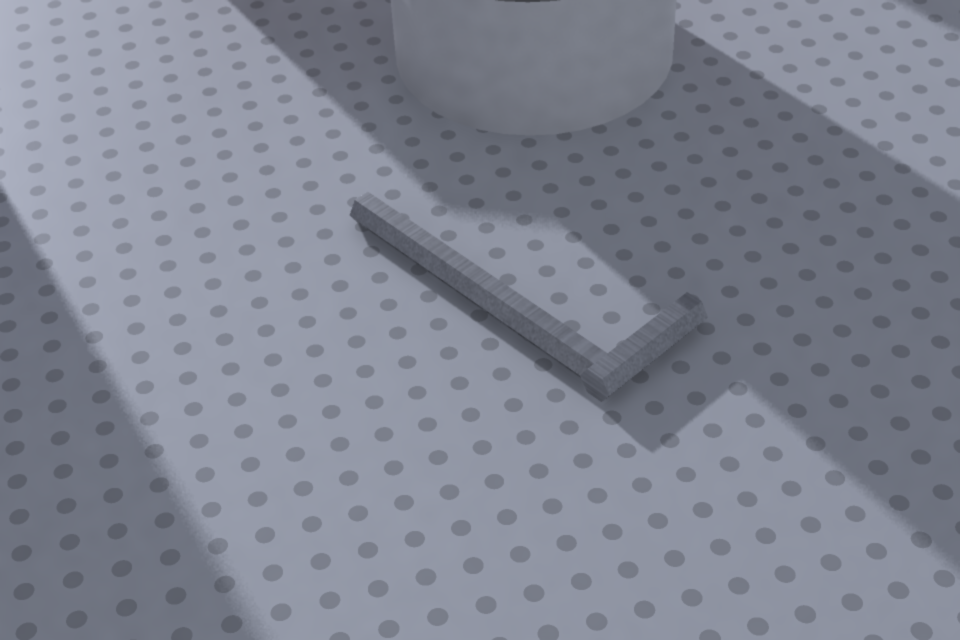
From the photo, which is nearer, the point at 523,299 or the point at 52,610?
the point at 52,610

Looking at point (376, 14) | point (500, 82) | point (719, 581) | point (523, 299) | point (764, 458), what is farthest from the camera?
point (376, 14)

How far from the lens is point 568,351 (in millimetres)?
322

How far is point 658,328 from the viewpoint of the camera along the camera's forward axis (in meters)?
0.325

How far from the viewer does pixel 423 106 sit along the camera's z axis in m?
0.396

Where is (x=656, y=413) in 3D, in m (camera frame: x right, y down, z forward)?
(0.037, 0.020, 0.317)

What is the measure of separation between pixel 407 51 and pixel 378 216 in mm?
59

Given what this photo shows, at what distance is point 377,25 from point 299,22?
22mm

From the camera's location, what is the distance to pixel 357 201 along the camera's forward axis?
1.176 ft

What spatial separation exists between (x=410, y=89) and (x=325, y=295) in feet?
0.259

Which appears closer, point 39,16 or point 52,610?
point 52,610

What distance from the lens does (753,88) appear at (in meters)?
0.396

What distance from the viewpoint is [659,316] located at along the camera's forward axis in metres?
0.327

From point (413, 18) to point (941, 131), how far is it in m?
0.137

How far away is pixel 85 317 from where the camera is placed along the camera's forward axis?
34.4 cm

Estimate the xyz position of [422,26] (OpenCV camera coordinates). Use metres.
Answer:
(-0.014, -0.074, 0.377)

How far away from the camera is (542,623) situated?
281mm
